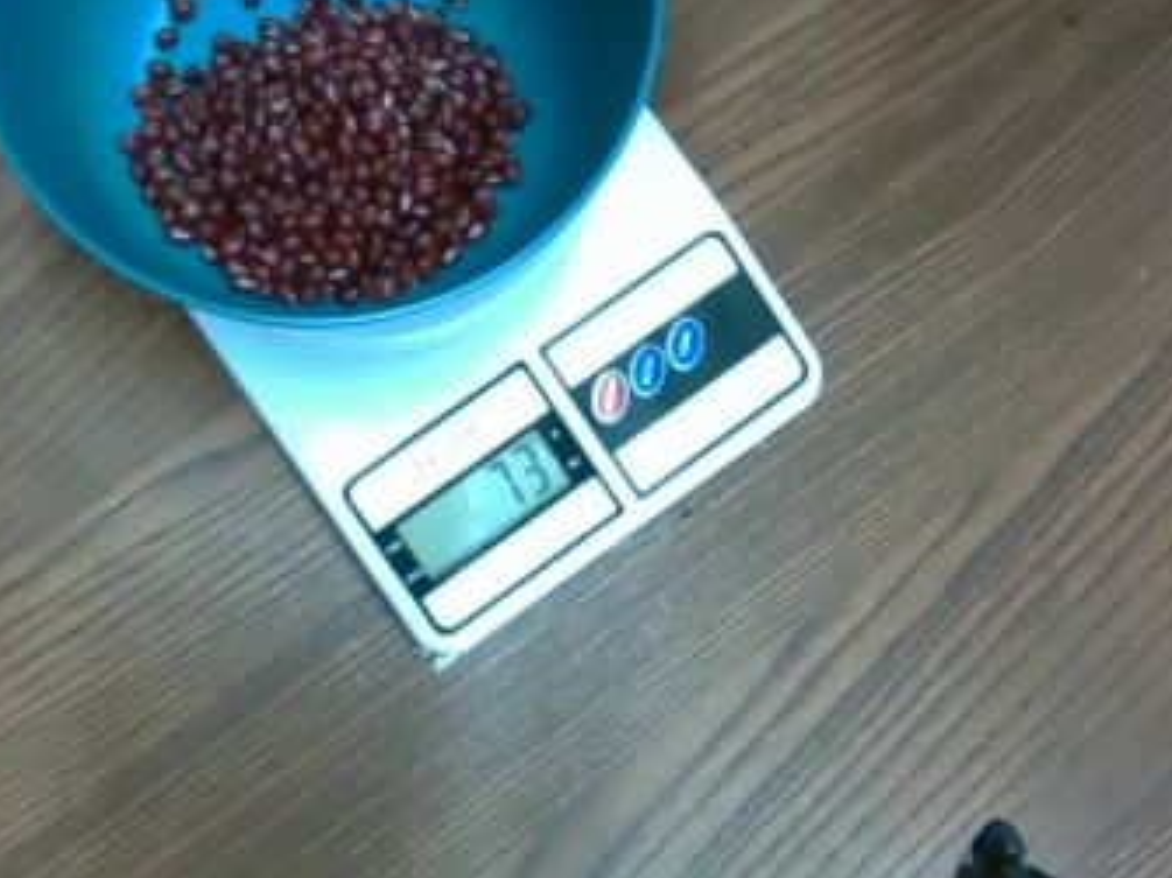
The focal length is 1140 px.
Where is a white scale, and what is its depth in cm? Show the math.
Pixel: (502, 421)
Opposite edges: (317, 493), (724, 215)
Span in pixels = sqrt((724 - 317)^2 + (493 - 215)^2) = 493 px
Real span ≈ 15.2 cm
Depth = focal length * real span / span in pixels = 1140 * 15.2 / 493 = 35.1 cm
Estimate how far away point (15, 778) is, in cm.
34.9
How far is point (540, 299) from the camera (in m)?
0.346
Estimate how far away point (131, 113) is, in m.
0.324
